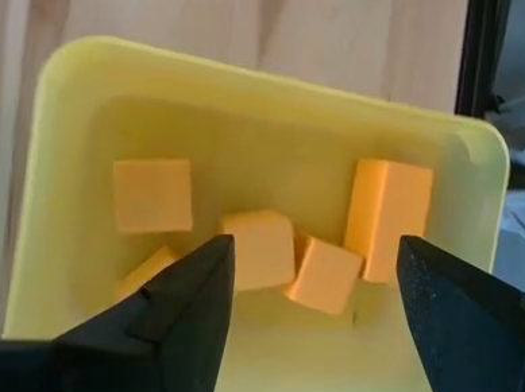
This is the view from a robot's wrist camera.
How should I move — left/right, up/down — so the gripper aims at the yellow tray at (273, 135)? Give it in cm.
1.6 centimeters left and 0.1 centimeters up

Relative to where the hand is now, is the orange block at (261, 229) left or right?
Left

How far must the end effector move forward until its tips are level with the yellow tray at (273, 135)? Give it in cm.
12.5 centimeters

how far do the fingers have to go forward to get to the orange block at (261, 229)
Give it in cm.
8.2 centimeters

